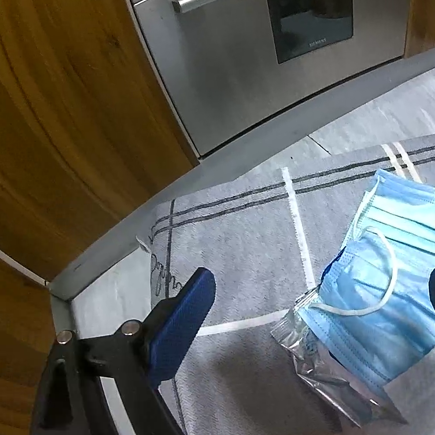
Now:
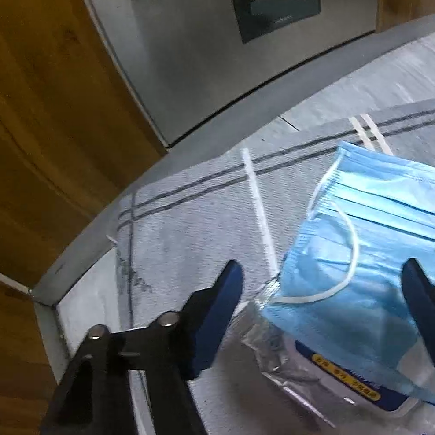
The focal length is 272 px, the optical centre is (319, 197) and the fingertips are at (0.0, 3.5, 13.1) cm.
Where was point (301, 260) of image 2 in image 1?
[341, 277]
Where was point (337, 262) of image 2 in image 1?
[373, 285]
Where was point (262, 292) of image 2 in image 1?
[301, 301]
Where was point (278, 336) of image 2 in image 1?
[313, 342]
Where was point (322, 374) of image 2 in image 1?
[352, 378]
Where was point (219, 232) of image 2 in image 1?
[259, 245]
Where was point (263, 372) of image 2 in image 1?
[298, 373]
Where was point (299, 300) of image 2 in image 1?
[336, 311]
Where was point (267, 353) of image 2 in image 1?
[303, 357]
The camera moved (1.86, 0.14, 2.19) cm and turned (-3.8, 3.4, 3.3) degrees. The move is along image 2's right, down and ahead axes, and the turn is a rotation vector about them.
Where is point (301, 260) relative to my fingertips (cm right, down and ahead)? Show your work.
Match in image 1: (341, 277)
Lens distortion: small
With the camera's turn undone = (341, 277) rotated by (3.8, -3.4, -3.3) degrees = (329, 257)
Shift in x = 329 − 301 = 28 px
Pixels from centre = 329 − 319 = 10 px
Depth = (focal length × move right − pixels from centre × move ahead) ÷ shift = (272 × 1.86 − 10 × 2.19) ÷ 28 = (505.92 − 21.9) ÷ 28 = 484.02 ÷ 28 = 17.3 cm
Right of the camera = (x − centre x) × depth ÷ focal length = (301 − 319) × 17.3 ÷ 272 = -1.1 cm
Down from the camera = (y − centre y) × depth ÷ focal length = (260 − 197) × 17.3 ÷ 272 = 4.0 cm
Offset = (right, down, depth) − fingertips = (-1.1, 4.0, 17.3) − (0.0, 3.5, 13.1) = (-1.1, 0.5, 4.2) cm
If I closed now, would that point be between the fingertips? no
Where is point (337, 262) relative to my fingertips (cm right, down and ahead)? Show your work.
Match in image 1: (373, 285)
Lens distortion: too large to triangulate
Estimated depth ≈ 16.1 cm
Right of the camera = (x − centre x) × depth ÷ focal length = (337 − 319) × 16.1 ÷ 272 = 1.1 cm
Down from the camera = (y − centre y) × depth ÷ focal length = (262 − 197) × 16.1 ÷ 272 = 3.8 cm
Offset = (right, down, depth) − fingertips = (1.1, 3.8, 16.1) − (0.0, 3.5, 13.1) = (1.1, 0.3, 3.0) cm
If I closed now, would that point be between the fingertips? no
